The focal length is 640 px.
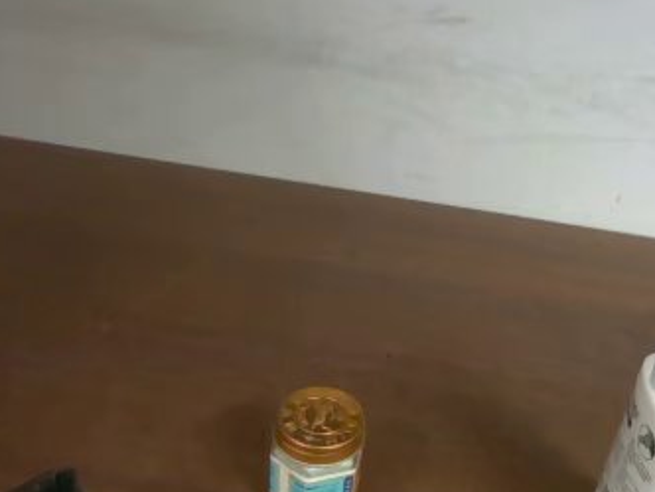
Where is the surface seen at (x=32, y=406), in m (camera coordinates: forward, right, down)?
(0.355, -0.155, 0.085)

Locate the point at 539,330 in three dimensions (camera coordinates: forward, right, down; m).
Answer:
(0.442, 0.152, 0.061)

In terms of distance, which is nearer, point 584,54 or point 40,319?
point 40,319

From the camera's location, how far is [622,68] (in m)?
0.54

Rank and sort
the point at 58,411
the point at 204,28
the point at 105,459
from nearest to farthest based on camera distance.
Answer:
1. the point at 105,459
2. the point at 58,411
3. the point at 204,28

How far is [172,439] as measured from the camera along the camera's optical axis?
336 millimetres

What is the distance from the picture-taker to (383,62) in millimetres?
591

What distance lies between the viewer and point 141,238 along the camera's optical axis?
0.53 m

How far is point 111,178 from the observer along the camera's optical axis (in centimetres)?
63.4

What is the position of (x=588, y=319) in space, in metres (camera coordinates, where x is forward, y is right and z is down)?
(0.458, 0.196, 0.055)

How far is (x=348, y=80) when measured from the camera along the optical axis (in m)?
0.61

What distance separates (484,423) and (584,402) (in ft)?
0.24

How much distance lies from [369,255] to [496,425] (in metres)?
0.21

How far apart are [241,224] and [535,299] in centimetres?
25.5

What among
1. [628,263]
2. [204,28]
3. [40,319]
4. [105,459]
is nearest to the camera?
[105,459]

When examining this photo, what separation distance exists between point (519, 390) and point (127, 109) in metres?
0.49

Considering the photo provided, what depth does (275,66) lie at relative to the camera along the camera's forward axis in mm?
618

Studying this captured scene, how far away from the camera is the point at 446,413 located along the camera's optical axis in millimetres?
361

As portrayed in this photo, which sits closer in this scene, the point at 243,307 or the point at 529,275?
the point at 243,307

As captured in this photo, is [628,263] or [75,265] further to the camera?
[628,263]

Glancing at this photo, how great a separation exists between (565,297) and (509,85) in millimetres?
205

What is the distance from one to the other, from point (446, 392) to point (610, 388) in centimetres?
10.9

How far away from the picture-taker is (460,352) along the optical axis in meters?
0.41
